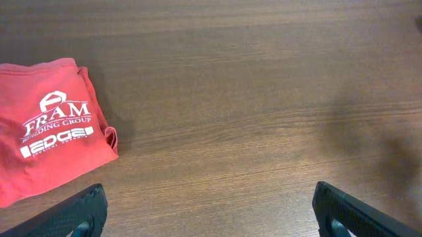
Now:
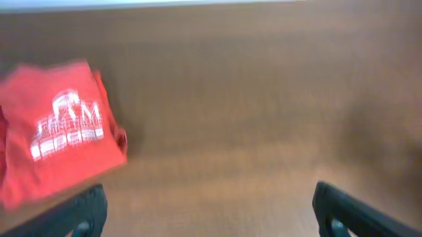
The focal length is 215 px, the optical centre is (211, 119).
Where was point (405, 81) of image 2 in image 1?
[386, 75]
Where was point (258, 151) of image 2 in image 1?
[245, 145]
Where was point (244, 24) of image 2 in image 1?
[232, 17]
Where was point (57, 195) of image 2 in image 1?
[50, 192]
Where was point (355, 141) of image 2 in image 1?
[337, 134]
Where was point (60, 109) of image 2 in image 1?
[48, 108]
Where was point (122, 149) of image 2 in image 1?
[112, 145]
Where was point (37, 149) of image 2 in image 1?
[26, 149]
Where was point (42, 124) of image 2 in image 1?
[30, 123]
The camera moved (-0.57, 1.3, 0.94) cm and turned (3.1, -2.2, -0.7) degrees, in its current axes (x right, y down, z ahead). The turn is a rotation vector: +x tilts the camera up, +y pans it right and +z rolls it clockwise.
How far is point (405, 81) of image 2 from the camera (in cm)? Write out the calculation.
Same point in image 1: (386, 75)
Lens distortion: small
Without the rotation = (386, 75) rotated by (-3.1, 2.2, 0.7) degrees = (399, 88)
Parallax in y = 88 - 81 = 7 px, too small to triangulate
Depth ≈ 44.7 cm
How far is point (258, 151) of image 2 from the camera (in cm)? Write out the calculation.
Same point in image 1: (245, 145)
Lens distortion: small
Without the rotation = (245, 145) rotated by (-3.1, 2.2, 0.7) degrees = (253, 158)
Parallax in y = 158 - 151 = 7 px, too small to triangulate
Depth ≈ 35.1 cm
